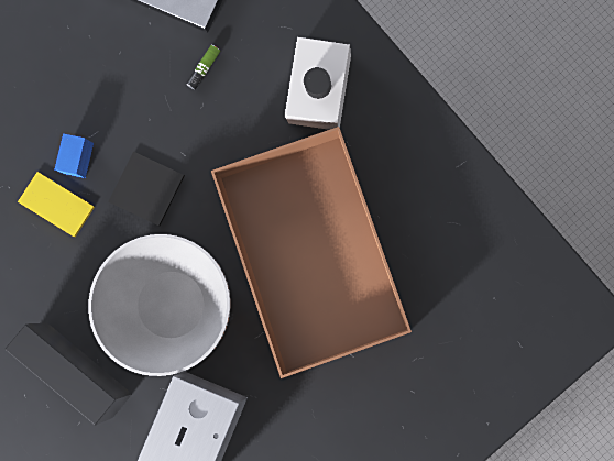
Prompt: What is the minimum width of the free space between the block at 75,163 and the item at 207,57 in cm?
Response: 10 cm

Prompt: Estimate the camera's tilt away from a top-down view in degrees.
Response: 6°

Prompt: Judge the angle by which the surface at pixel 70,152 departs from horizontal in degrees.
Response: 0°

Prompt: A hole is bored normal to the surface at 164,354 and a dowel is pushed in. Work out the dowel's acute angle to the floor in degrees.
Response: 41°

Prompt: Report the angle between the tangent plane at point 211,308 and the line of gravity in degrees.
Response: 48°

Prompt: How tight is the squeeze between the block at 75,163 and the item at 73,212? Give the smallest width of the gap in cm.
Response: 1 cm

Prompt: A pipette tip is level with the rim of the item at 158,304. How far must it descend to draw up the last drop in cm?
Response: 5 cm

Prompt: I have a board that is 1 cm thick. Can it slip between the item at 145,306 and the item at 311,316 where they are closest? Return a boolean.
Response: True

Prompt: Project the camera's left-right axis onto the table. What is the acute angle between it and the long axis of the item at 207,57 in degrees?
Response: 58°

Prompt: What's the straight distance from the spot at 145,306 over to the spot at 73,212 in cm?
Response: 11 cm

